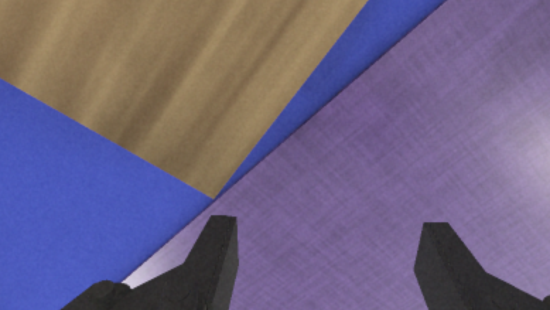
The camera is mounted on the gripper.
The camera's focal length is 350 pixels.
Query: distance from camera to the spot at (451,43)?
Result: roughly 10.4 centimetres
Query: distance from camera to the spot at (113,208)?
Result: roughly 14.2 centimetres
Query: distance from camera to the spot at (12,295)?
Result: roughly 16.6 centimetres
Query: distance from camera to the spot at (30,145)?
Result: roughly 13.1 centimetres
Query: distance from camera to the spot at (331,162)?
Result: roughly 12.6 centimetres
Query: distance from camera to the spot at (375,133)?
Result: roughly 12.0 centimetres
Query: Distance of the spot at (19,249) from the lens?
Result: roughly 15.4 centimetres
Query: How far would I have to move to get from the spot at (451,43) to the spot at (375,133) in a straight line?
Result: roughly 3.9 centimetres
